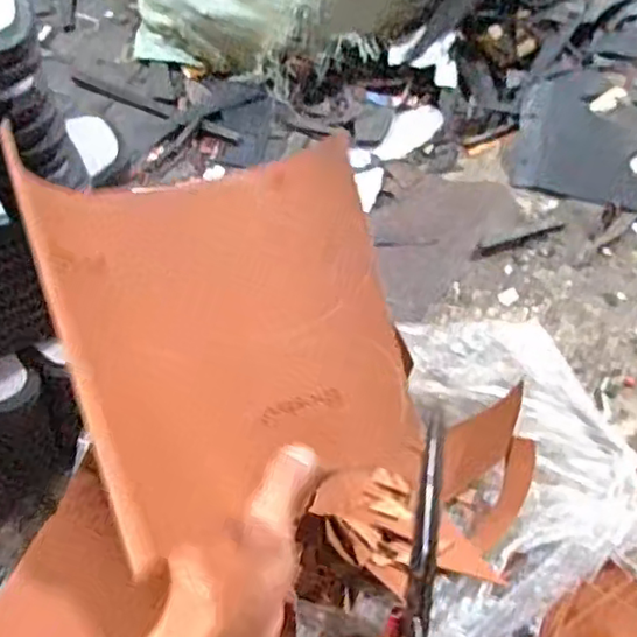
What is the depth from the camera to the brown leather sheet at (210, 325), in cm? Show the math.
Edges: (6, 126), (136, 577)
True size across the line of sight ~ 24.5 cm
Size in pixels = sqrt((136 - 6)**2 + (577 - 126)**2) = 469 px
Focal length ~ 730 px
Depth = focal length * true size / size in pixels = 730 * 24.5 / 469 = 38.1 cm
